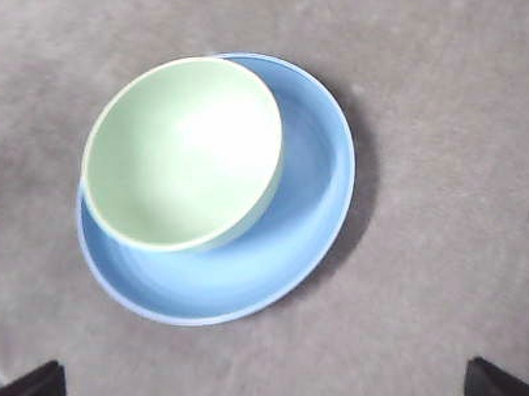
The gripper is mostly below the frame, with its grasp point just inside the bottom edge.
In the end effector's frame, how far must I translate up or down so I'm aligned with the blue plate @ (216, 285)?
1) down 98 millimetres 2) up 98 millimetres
1)
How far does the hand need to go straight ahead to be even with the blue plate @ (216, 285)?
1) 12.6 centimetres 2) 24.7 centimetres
2)
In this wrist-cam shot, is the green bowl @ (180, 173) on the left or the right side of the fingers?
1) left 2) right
1)
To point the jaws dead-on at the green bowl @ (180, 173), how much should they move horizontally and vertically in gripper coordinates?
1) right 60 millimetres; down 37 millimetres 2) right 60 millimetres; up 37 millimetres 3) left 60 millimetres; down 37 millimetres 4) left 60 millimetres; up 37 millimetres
3)
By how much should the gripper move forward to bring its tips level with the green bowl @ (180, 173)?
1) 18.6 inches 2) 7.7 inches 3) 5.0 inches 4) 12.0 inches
4)
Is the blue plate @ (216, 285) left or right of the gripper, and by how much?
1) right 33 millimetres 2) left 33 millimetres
2)
